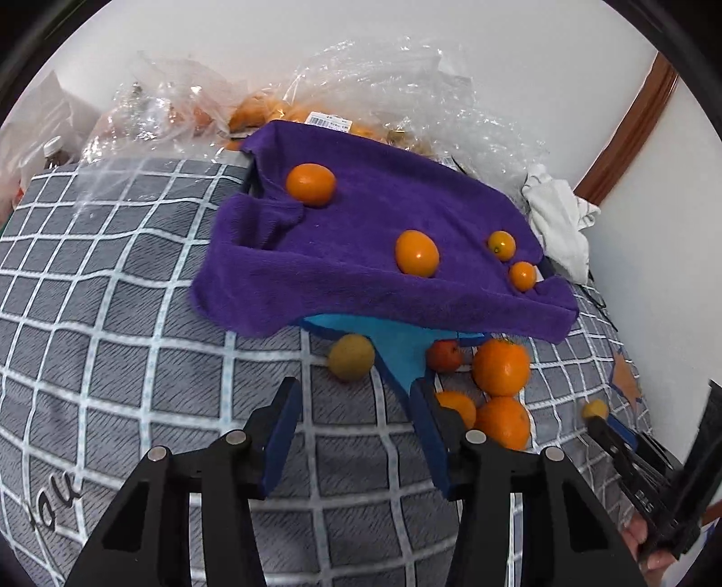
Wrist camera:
As seen in the photo, which lies farther from the camera: the oranges at (500,366) or the spot at (334,247)? Answer: the spot at (334,247)
how far is it the oranges at (500,366) to the spot at (446,217)
Use millimetres. Answer: 187 mm
The spot at (268,239) — depth, in millimetres? Answer: 168 mm
Give me the depth of the spot at (391,136). Use millimetres. Answer: 337 mm
Estimate the real-world distance between the spot at (334,247) and the spot at (351,297). Use millimetres. Answer: 56 mm
In this picture, how far from the camera is the spot at (213,235), in millimetres? Answer: 132 mm
If you stretched a string from the spot at (268,239) straight to the spot at (213,235), how long would it be, in millimetres? Answer: 42 mm
